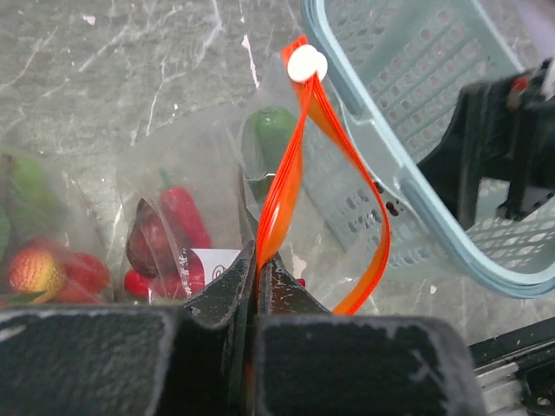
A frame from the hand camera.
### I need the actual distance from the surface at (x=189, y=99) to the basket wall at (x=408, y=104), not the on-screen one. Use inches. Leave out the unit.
10.3

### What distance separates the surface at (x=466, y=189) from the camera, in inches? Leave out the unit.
8.8

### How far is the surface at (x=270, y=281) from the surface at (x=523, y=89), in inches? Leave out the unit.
7.6

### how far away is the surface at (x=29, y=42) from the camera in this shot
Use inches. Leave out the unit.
13.4

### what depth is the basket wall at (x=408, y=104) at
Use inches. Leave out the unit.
16.3

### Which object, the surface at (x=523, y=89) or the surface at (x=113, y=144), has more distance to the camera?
surface at (x=113, y=144)

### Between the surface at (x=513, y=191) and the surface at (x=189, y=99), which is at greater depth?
surface at (x=189, y=99)

